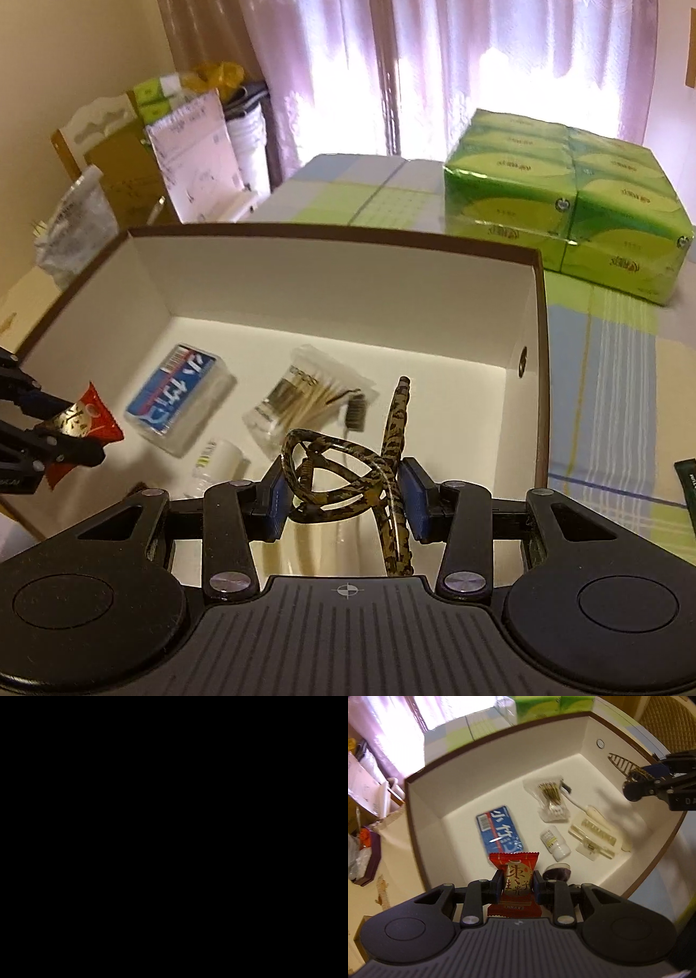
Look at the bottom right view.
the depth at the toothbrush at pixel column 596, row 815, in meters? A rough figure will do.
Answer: Roughly 0.24 meters from the viewpoint.
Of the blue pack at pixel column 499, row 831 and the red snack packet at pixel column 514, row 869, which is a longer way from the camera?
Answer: The blue pack sits farther back.
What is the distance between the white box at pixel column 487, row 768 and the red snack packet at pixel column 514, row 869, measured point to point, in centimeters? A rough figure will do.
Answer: About 18 centimeters.
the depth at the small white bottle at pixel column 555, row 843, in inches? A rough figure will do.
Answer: It's 9 inches away.
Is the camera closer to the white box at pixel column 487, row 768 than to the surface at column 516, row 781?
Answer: Yes.
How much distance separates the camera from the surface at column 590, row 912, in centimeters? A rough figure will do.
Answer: It's about 7 centimeters away.
